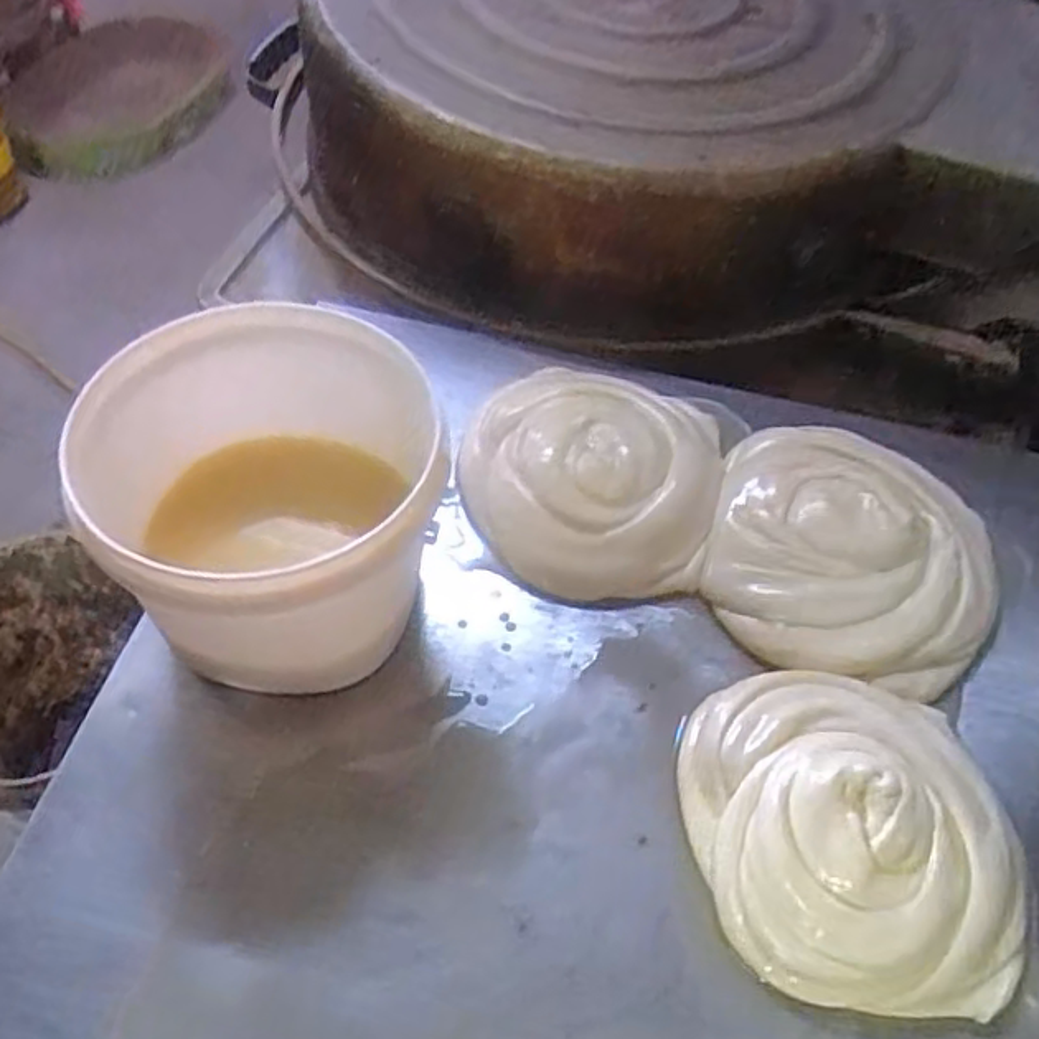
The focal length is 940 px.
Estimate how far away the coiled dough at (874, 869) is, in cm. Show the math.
Opposite edges: (688, 845), (1022, 845)
True size ~ 17.9 cm
Apparent size = 1022 - 688 = 334 px
Distance from the camera = focal length * true size / apparent size = 940 * 17.9 / 334 = 50.4 cm
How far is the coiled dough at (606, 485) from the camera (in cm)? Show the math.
Opposite edges: (456, 479), (722, 479)
True size ~ 18.2 cm
Apparent size = 722 - 456 = 266 px
Distance from the camera = focal length * true size / apparent size = 940 * 18.2 / 266 = 64.3 cm
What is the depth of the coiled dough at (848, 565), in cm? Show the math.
Opposite edges: (707, 537), (998, 609)
True size ~ 19.8 cm
Apparent size = sqrt((998 - 707)**2 + (609 - 537)**2) = 300 px
Distance from the camera = focal length * true size / apparent size = 940 * 19.8 / 300 = 62.0 cm
